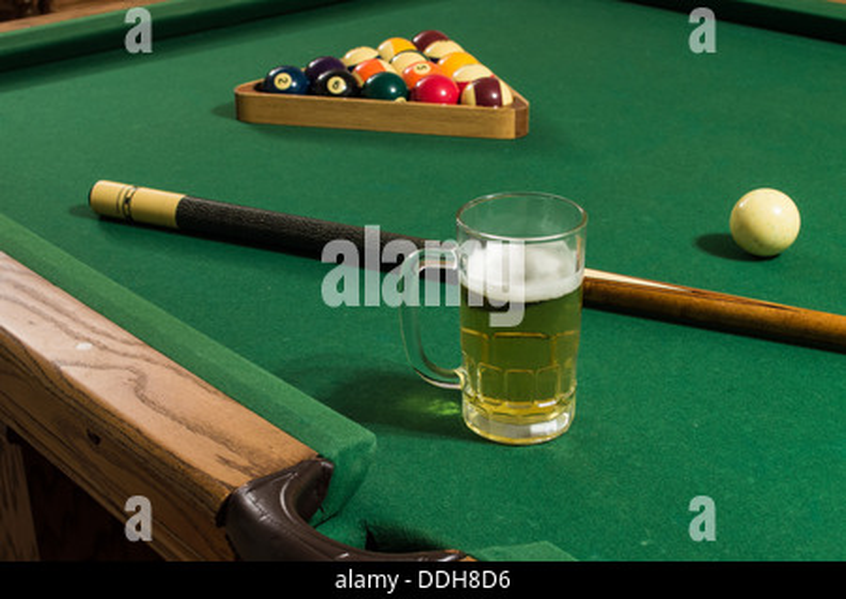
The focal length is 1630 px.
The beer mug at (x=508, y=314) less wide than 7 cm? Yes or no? no
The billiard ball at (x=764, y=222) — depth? about 134.5 cm
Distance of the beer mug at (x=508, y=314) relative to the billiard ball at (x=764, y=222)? about 34.3 cm
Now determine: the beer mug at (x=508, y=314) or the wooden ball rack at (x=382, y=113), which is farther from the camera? the wooden ball rack
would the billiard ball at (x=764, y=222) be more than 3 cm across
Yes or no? yes
